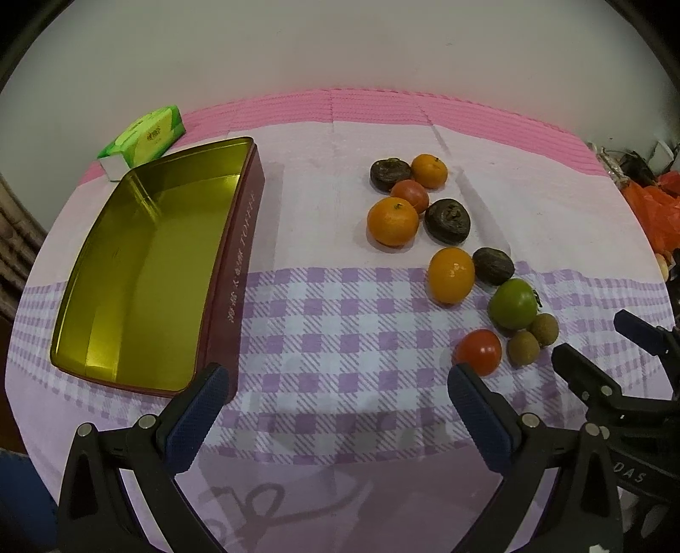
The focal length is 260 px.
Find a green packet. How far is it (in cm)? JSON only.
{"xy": [146, 135], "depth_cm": 26.2}
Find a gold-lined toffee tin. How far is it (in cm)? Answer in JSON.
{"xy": [140, 272], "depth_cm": 20.0}
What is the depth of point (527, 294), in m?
0.150
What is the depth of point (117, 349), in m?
0.164
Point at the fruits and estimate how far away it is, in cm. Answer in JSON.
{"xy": [450, 275], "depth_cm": 16.3}
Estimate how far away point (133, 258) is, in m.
0.209
